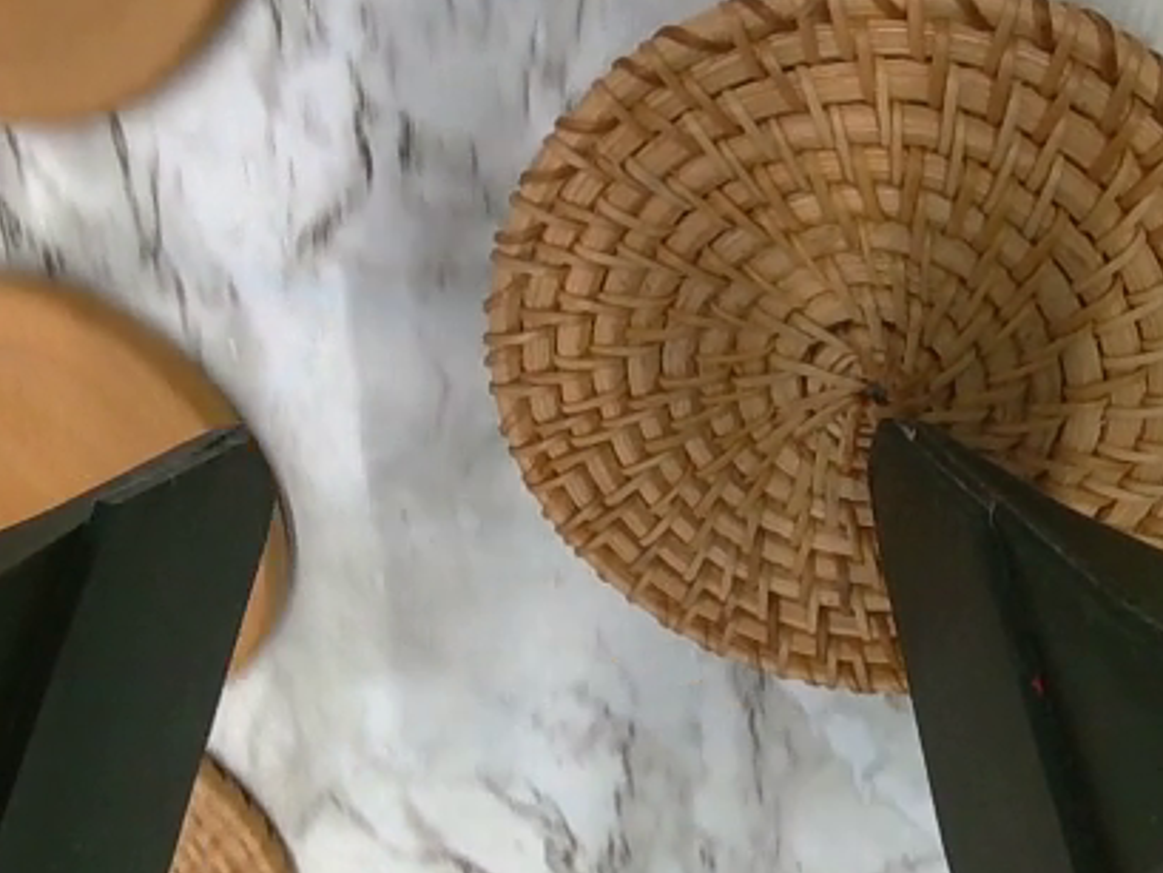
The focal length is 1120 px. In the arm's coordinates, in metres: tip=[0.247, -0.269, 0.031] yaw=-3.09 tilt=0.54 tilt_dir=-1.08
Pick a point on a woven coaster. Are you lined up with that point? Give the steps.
Woven coaster: at (897, 265)
Where the gripper would land: (590, 408)
Gap right in the image ≈ 0.040 m
Gap up in the image ≈ 0.024 m
Image right, in the arm's axes = (cos(yaw), sin(yaw)) = (cos(-3.09), sin(-3.09)) = (-0.999, -0.052)
Image up, in the arm's axes = (-sin(yaw), cos(yaw)) = (0.052, -0.999)
Move = gap right * image right + gap up * image up = 0.040 * (-0.999, -0.052) + 0.024 * (0.052, -0.999) = (-0.039, -0.026) m
Goal = tip + move = (0.247, -0.269) + (-0.039, -0.026) = (0.208, -0.295) m
Distance to move = sqrt((-0.039)^2 + (-0.026)^2) = 0.047 m
Lined up (within 0.02 m)? 0.047 >= 0.02, so no
